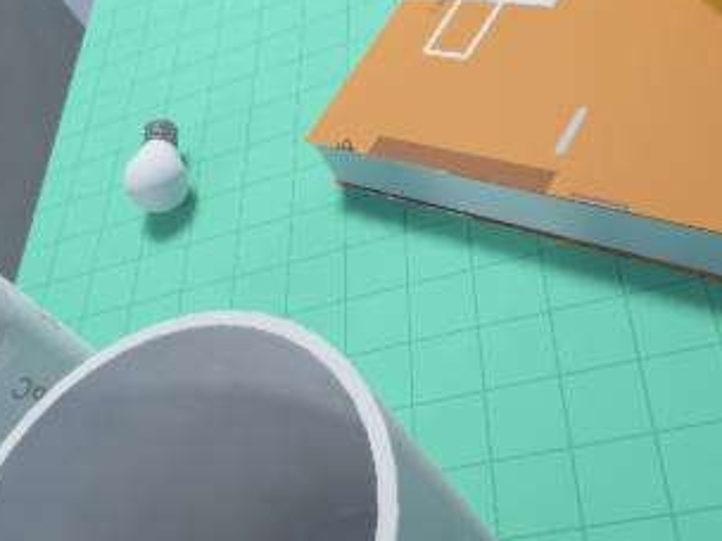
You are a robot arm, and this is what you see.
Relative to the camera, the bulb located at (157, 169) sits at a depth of thirteen inches.
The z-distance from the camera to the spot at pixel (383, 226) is twelve inches.
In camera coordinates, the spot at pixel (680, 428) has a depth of nine inches.
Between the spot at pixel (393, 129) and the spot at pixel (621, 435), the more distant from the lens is the spot at pixel (393, 129).
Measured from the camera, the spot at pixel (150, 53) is seventeen inches away.
